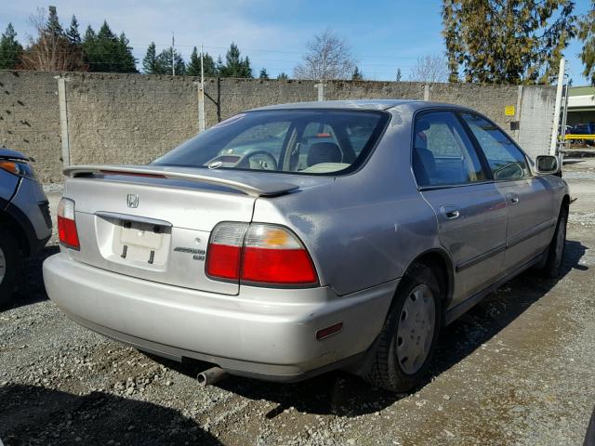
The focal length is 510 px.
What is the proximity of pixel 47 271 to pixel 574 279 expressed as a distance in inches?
187

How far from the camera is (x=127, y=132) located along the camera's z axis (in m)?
13.9

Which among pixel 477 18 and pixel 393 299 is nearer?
pixel 393 299

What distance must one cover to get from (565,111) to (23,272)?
1475 cm

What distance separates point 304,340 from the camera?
2035 millimetres

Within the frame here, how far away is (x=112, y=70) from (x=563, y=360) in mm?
62389

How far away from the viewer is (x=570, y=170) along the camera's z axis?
18.8 metres

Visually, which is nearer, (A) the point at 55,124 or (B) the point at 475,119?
(B) the point at 475,119

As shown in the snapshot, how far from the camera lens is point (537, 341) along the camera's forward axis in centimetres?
357

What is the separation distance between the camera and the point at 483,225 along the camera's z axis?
10.8ft

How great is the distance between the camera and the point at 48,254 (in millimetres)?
5758

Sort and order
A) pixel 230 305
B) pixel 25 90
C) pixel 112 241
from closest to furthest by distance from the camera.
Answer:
pixel 230 305
pixel 112 241
pixel 25 90

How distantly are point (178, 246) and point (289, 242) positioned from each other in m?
0.50

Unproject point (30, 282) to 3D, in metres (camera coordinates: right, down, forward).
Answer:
(-2.48, 0.56, 4.73)

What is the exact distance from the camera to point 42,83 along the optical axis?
12930 millimetres

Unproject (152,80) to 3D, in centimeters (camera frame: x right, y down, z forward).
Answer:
(-396, -388, 1390)

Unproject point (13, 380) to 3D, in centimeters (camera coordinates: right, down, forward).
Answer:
(-161, 89, 289)

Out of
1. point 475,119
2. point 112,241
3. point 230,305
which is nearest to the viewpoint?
point 230,305

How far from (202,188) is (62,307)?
1.10 m

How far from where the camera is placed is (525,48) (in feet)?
73.8

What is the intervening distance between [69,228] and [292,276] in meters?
1.36

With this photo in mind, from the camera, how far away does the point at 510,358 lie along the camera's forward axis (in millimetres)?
3293

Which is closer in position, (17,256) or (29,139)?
(17,256)
